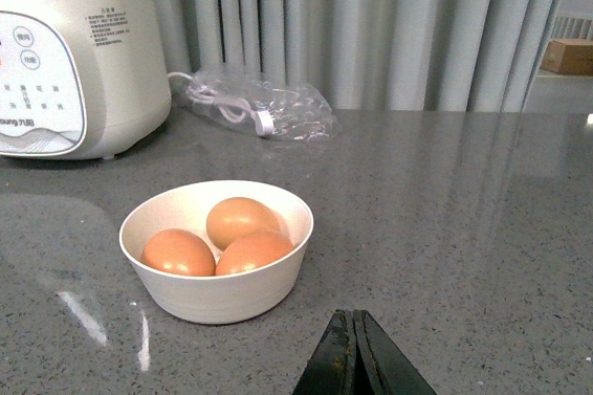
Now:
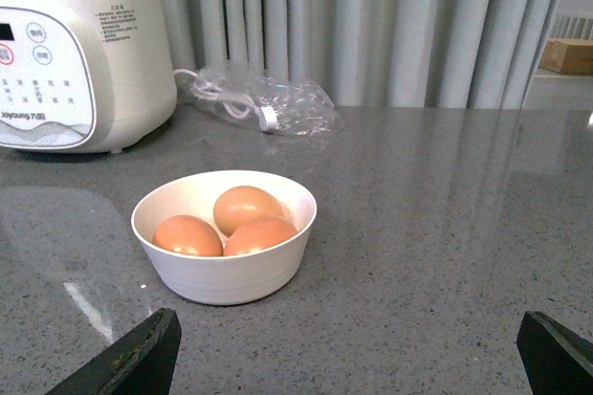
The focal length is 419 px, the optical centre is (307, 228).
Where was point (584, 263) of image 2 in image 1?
[590, 276]
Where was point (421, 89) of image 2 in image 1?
[420, 92]
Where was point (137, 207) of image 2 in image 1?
[126, 222]
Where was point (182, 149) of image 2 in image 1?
[176, 155]
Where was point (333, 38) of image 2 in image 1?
[331, 40]
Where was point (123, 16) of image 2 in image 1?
[114, 19]
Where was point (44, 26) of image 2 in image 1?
[32, 30]
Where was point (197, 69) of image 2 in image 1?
[192, 72]
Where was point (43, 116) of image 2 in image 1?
[32, 122]
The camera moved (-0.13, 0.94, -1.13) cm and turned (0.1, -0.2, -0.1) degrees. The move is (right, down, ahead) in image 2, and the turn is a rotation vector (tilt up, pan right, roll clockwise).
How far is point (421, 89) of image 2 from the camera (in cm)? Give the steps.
Match in image 1: (420, 92)
Lens distortion: small
Corrected for the turn = (420, 92) rotated by (-0.1, 0.2, 0.1) degrees = (422, 93)
Disparity in y = 93 - 89 = 4 px, too small to triangulate
Depth by eye ≈ 68.2 cm
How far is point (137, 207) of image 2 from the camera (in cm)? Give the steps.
Match in image 1: (126, 222)
Lens distortion: small
Corrected for the turn = (126, 222) rotated by (-0.1, 0.2, 0.1) degrees = (128, 222)
Disparity in y = 222 - 207 = 15 px
Pixels from centre = 222 - 228 = -6 px
Depth = (focal length * move down - pixels from centre * move ahead) / disparity = (419 * 0.94 - (-6) * (-1.13)) / 15 = (393.86 - 6.78) / 15 = 387.08 / 15 = 25.8 cm
